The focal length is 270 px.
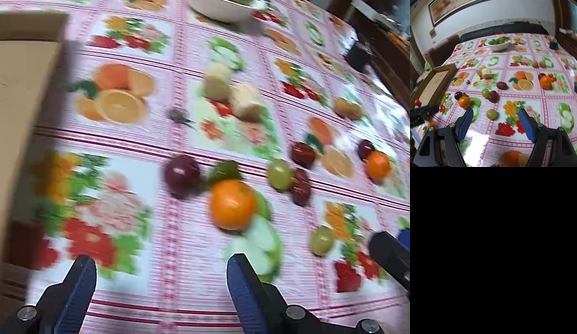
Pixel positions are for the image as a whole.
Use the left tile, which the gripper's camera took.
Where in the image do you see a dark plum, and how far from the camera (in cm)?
(182, 176), 18.1 cm

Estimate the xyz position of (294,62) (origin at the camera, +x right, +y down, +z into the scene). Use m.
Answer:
(0.150, -0.168, 0.403)

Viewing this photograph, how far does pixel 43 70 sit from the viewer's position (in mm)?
217

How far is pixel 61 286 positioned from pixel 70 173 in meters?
0.108

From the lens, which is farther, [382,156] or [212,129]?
[382,156]

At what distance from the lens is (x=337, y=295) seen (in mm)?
186

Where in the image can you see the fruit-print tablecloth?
(157, 235)

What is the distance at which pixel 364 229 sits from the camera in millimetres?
244

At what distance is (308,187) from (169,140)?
4.93 inches

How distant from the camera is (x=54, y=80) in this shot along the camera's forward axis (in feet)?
0.716

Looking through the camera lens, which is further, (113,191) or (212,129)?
(212,129)

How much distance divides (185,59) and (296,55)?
0.749 feet

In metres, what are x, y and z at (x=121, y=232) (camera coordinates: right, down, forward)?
(-0.052, 0.041, 0.161)

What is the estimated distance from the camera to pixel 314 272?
19.3 centimetres

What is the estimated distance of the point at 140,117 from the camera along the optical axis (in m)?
0.225

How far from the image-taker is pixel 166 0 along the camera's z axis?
0.401m

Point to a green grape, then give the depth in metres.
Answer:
(280, 174), 0.221 metres

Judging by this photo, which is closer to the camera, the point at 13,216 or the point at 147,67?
the point at 13,216

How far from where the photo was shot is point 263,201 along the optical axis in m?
0.217

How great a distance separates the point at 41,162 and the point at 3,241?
3.09 inches
